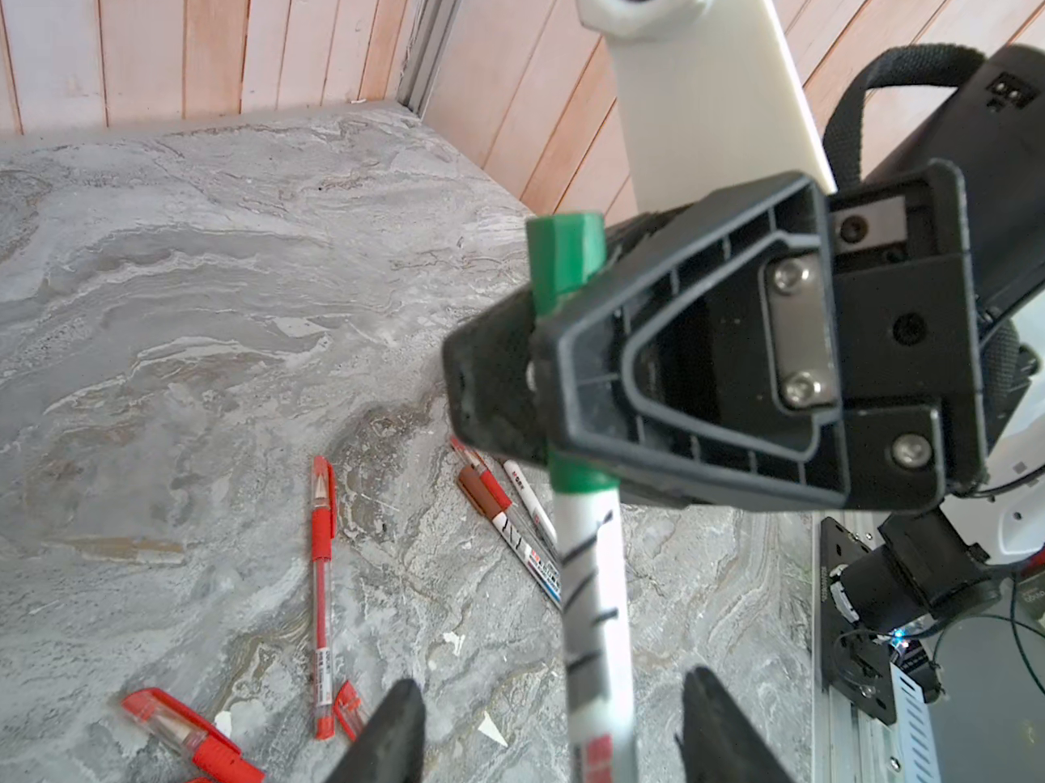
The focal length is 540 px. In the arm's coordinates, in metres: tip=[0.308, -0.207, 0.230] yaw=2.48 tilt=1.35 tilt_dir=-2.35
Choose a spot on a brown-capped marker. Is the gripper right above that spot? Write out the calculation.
Brown-capped marker: at (486, 498)
Where the gripper would land: below the picture
Gap right in the picture ~ 0.048 m
Gap up in the picture ~ 0.200 m
Picture right, in the arm's axes = (cos(yaw), sin(yaw)) = (cos(2.48), sin(2.48)) = (-0.789, 0.614)
Picture up, in the arm's axes = (-sin(yaw), cos(yaw)) = (-0.614, -0.789)
Move = gap right * picture right + gap up * picture up = 0.048 * (-0.789, 0.614) + 0.200 * (-0.614, -0.789) = (-0.161, -0.128) m
New position = tip + move = (0.308, -0.207) + (-0.161, -0.128) = (0.147, -0.335) m
Length of the move = sqrt((-0.161)**2 + (-0.128)**2) = 0.206 m
Lined up (within 0.02 m)? 0.206 >= 0.02, so no
